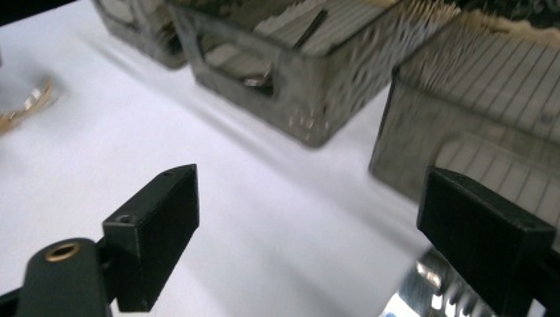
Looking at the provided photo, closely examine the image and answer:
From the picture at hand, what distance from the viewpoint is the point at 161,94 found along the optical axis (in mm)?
270

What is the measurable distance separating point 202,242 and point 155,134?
0.111 meters

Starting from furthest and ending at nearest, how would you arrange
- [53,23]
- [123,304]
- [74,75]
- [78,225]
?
[53,23] > [74,75] > [78,225] > [123,304]

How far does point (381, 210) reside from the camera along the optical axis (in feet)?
0.570

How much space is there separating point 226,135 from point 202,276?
108mm

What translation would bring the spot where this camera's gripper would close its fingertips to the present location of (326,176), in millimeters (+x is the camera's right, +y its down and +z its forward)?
(23, 5, 81)

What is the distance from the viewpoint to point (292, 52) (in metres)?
0.160

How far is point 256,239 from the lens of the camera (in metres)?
0.169

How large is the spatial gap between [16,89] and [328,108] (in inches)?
12.89

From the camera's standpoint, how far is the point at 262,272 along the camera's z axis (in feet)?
0.513

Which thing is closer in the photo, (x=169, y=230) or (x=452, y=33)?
(x=169, y=230)

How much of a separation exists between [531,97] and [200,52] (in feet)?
0.878

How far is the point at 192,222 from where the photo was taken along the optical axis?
89mm

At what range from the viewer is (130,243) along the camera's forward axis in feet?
0.202

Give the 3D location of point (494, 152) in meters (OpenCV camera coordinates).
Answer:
(0.090, -0.003, 0.120)

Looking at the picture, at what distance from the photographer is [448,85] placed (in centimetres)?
24.4

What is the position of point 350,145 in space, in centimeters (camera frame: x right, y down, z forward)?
(5.2, -0.9, 20.9)

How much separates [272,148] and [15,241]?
0.177m

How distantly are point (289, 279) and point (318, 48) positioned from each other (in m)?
0.233

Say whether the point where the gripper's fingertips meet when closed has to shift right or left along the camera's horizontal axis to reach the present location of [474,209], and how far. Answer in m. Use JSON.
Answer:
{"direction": "right", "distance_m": 0.040}

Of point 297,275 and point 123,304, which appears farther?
point 297,275

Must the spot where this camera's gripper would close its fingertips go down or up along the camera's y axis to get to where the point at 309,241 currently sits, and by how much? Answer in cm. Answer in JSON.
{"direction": "down", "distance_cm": 4.1}

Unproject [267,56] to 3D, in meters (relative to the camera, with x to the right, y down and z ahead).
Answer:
(-0.008, -0.063, 0.177)

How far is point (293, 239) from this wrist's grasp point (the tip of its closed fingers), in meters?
0.068

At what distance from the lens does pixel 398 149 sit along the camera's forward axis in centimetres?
15.7

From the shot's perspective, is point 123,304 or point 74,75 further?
point 74,75

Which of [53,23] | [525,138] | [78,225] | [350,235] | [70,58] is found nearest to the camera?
[525,138]
